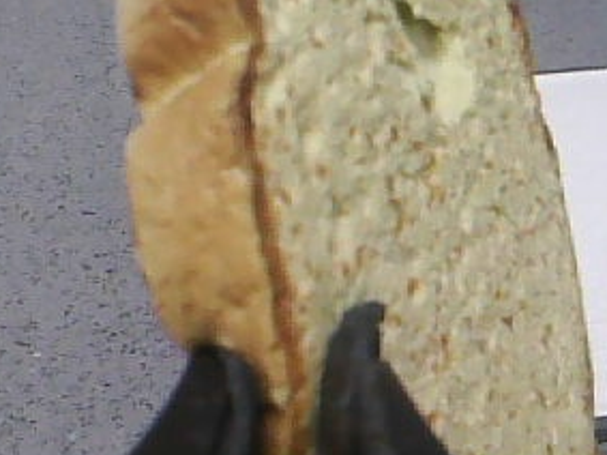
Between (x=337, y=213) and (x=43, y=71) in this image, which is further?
(x=43, y=71)

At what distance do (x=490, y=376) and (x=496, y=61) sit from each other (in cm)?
5.4

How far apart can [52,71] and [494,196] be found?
44.9cm

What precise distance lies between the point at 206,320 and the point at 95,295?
1.049ft

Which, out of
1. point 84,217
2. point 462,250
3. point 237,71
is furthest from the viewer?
point 84,217

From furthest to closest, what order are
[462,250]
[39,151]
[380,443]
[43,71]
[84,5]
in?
[84,5], [43,71], [39,151], [462,250], [380,443]

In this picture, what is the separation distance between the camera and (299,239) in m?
0.120

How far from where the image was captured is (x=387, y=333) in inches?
5.22

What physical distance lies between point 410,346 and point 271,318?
1.19 inches

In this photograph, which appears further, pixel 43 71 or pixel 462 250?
pixel 43 71

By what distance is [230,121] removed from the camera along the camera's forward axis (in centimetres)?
11.7

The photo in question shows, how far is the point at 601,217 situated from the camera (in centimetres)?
46.8

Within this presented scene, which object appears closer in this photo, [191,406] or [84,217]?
[191,406]

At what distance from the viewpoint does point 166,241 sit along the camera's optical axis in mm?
120

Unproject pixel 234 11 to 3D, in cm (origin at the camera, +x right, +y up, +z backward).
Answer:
(-0.8, 2.5, -12.0)

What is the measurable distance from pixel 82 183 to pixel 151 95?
37.7 centimetres

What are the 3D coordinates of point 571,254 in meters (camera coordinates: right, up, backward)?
(0.049, -0.005, -0.193)

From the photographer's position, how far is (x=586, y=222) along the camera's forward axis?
1.529 feet

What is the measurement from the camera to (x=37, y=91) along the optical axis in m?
0.558

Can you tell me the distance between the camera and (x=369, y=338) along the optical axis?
0.121 meters

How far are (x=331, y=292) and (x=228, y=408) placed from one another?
24mm

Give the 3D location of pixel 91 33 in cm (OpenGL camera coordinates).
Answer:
(-12.5, 11.4, -61.4)

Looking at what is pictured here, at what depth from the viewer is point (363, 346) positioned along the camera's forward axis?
0.117 metres
